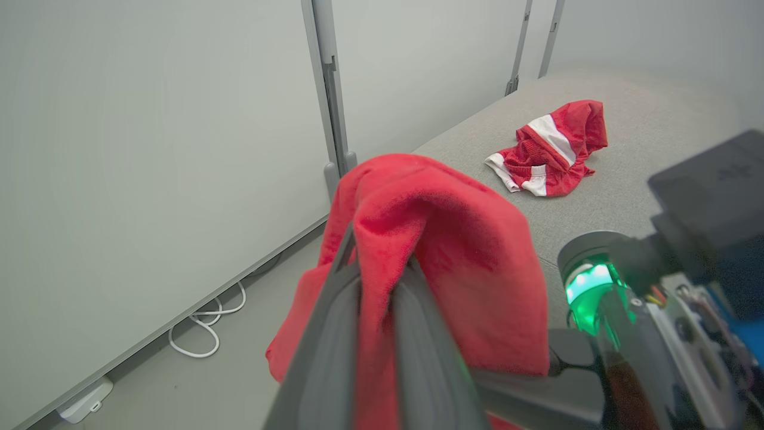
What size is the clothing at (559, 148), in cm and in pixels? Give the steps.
True size: about 19.1 cm
Opposite edges: (509, 189), (603, 113)
Apparent size = sqrt((603 - 509)^2 + (189 - 113)^2) = 121 px
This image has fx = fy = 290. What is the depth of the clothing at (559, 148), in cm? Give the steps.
Depth = focal length * true size / apparent size = 290 * 19.1 / 121 = 45.8 cm
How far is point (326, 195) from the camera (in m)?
0.842
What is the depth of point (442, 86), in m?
1.034
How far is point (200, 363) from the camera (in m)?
0.630
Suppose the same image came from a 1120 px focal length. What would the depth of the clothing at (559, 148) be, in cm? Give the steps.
Depth = focal length * true size / apparent size = 1120 * 19.1 / 121 = 176.8 cm
